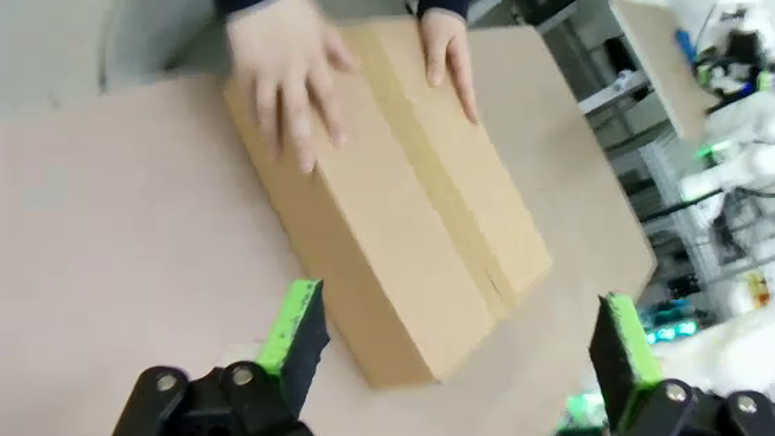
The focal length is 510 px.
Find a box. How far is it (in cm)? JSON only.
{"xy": [410, 218], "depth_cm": 48.4}
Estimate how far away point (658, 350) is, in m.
0.84
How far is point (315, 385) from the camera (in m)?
0.46
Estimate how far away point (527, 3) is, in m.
3.06
